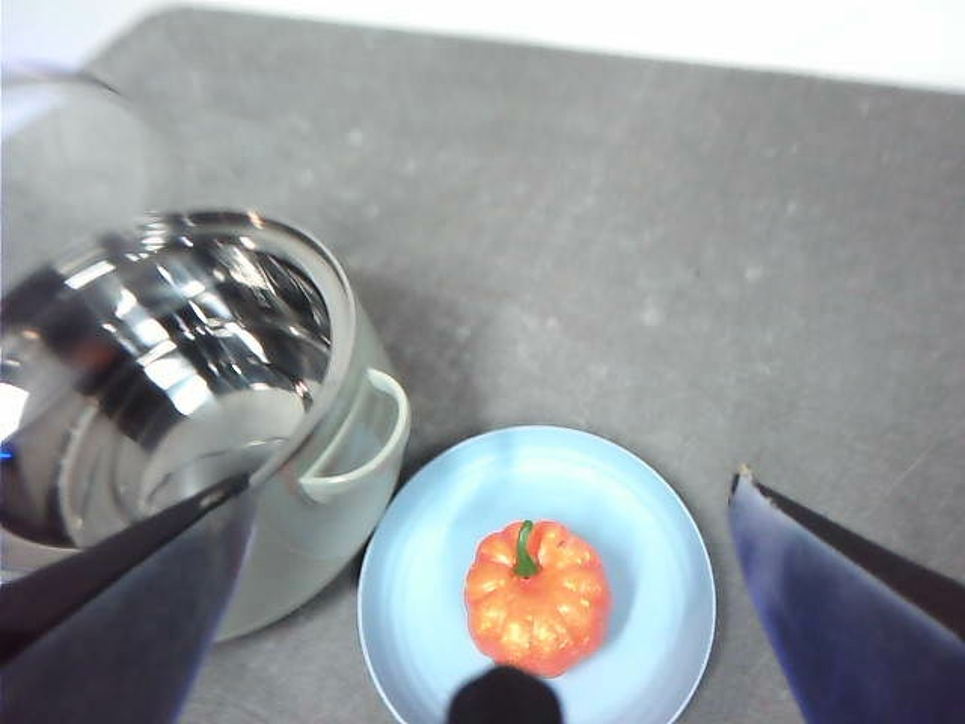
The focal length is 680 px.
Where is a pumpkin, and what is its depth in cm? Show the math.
Pixel: (537, 596)
Edges: (465, 598), (609, 598)
Span in the image = 609 - 465 = 144 px
True span ≈ 7.4 cm
Distance = focal length × true span / span in the image = 680 × 7.4 / 144 = 34.9 cm
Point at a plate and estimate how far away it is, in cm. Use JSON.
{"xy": [634, 528], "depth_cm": 41.4}
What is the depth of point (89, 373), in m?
0.434
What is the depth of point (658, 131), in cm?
64.2
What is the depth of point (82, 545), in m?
0.406
